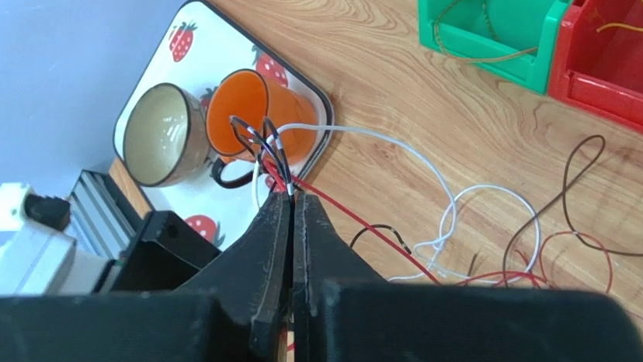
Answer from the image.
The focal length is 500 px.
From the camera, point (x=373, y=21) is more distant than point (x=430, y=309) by 48.4 cm.
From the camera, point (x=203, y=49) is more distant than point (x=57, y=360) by 64.3 cm.
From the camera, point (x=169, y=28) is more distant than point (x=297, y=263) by 61.7 cm.
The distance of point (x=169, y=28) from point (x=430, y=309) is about 75.1 cm.
